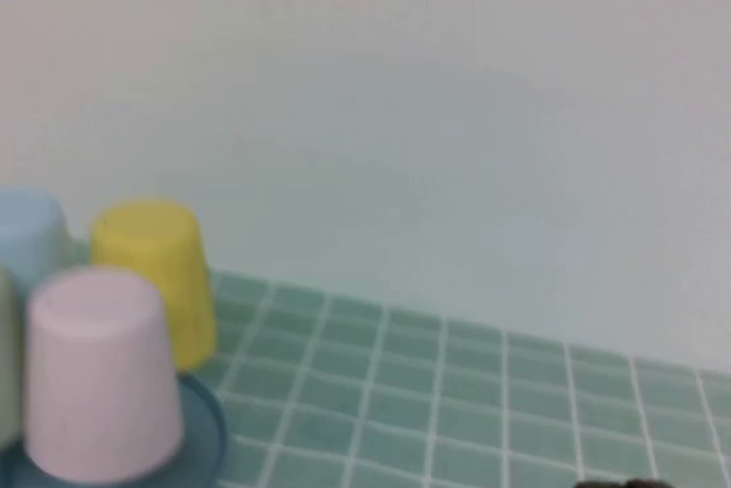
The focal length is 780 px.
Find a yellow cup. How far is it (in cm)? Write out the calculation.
Position in the image: (145, 236)
Endpoints: (115, 205), (215, 329)
Apparent size = sqrt((215 - 115)**2 + (329 - 205)**2) = 159 px
Physical size ~ 8.9 cm
Distance = focal length * physical size / apparent size = 780 * 8.9 / 159 = 43.7 cm
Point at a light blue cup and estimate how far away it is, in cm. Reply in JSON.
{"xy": [16, 225], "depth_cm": 39.2}
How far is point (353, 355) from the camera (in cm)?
54.8
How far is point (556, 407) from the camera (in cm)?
53.0
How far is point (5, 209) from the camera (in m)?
0.40
